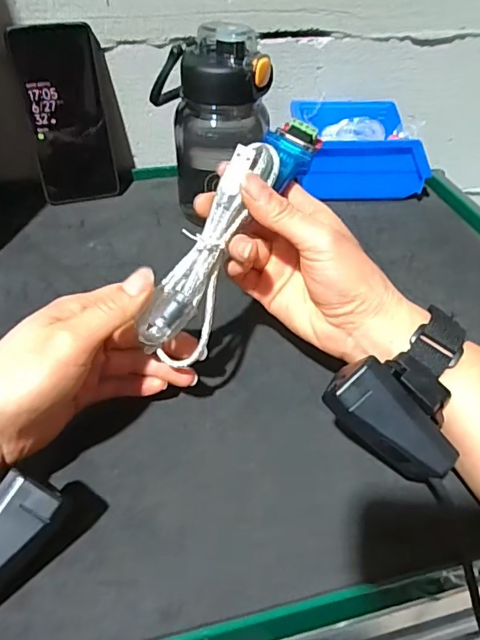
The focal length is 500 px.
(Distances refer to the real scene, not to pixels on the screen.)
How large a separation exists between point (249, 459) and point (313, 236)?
141 millimetres

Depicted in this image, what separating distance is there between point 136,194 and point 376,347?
351 mm

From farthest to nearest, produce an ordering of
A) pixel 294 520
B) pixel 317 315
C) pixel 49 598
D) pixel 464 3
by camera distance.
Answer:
pixel 464 3
pixel 317 315
pixel 294 520
pixel 49 598

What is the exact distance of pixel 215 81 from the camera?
0.425 m

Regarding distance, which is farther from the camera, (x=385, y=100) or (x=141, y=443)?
(x=385, y=100)

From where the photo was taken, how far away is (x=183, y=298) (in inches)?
11.02

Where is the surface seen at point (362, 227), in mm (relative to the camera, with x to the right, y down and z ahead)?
(125, -94, 508)

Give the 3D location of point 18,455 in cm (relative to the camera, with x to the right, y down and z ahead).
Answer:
(-11.5, 7.0, 25.9)

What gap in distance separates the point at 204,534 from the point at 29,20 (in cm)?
45.9

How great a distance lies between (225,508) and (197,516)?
16 millimetres

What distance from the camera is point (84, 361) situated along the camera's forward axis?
0.846 feet

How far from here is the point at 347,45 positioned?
21.11 inches

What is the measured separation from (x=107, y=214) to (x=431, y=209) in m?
0.342

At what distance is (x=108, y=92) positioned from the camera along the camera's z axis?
0.503 m

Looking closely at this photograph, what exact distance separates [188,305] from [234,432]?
94mm

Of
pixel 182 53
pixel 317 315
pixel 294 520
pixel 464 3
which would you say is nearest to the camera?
pixel 294 520

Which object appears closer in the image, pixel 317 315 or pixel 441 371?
pixel 441 371

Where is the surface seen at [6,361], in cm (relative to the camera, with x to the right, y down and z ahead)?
(-11.5, 2.1, 24.5)

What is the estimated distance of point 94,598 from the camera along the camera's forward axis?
0.248 m

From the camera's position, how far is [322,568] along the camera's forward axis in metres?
0.266

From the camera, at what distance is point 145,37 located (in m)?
0.485

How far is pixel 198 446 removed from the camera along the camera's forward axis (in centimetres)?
31.5

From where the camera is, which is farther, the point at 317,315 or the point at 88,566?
the point at 317,315
